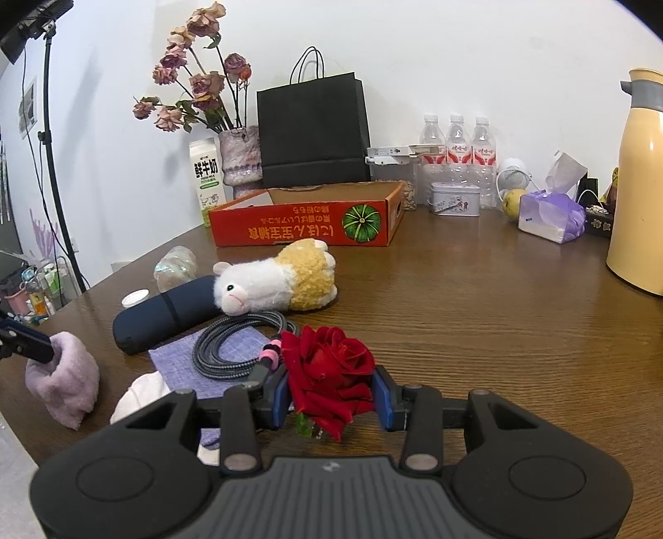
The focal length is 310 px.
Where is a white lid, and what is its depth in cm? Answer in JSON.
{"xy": [129, 298], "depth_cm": 35.5}
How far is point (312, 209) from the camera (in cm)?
46.2
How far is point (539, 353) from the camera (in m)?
0.211
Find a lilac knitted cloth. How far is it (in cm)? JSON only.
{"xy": [171, 360], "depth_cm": 23.7}
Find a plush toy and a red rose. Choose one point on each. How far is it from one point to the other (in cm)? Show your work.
Plush toy: at (298, 279), depth ≈ 28.0 cm
Red rose: at (330, 367), depth ≈ 12.5 cm
Gap in the image plane ≈ 5.5 cm
Depth gap = 28.0 − 12.5 = 15.5 cm
Straight-line distance = √(gap in the image plane² + depth gap²) = √(5.5² + 15.5²) = 16.4 cm
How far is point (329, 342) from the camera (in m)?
0.137
